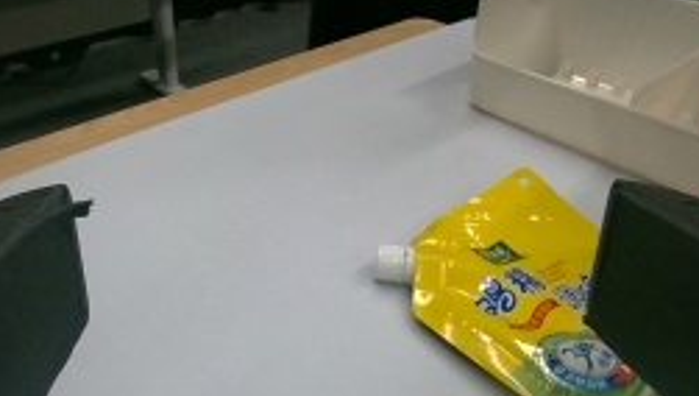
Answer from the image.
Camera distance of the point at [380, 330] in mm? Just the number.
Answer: 312
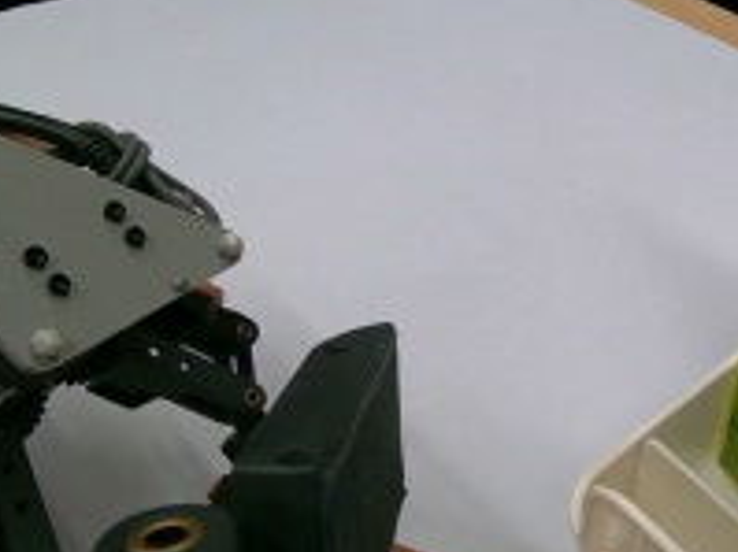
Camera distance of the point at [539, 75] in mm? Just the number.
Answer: 493
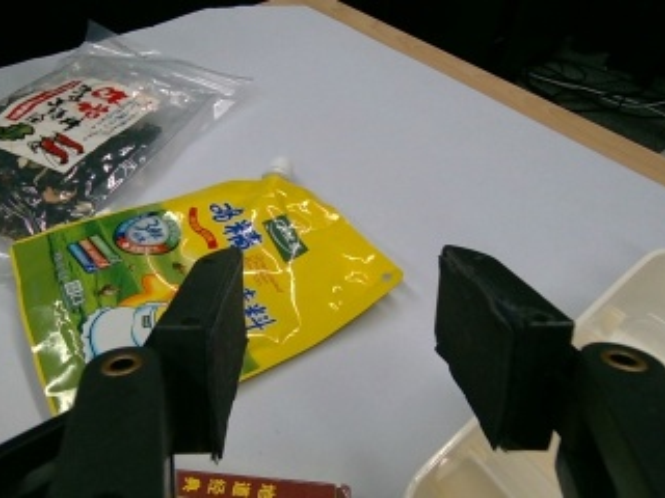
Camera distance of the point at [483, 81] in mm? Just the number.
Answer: 497
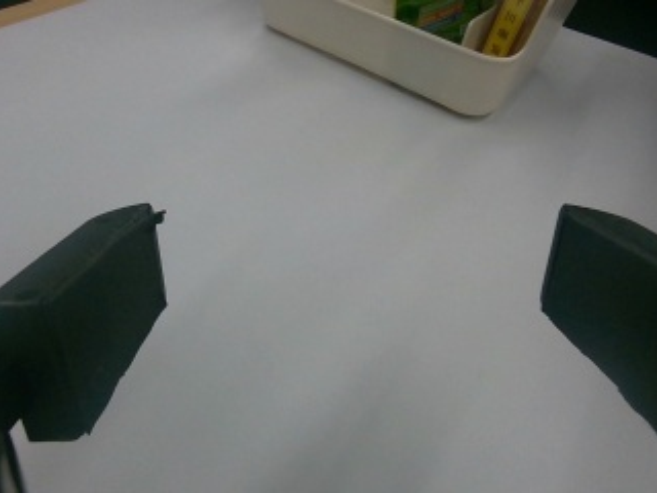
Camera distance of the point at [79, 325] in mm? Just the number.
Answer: 66
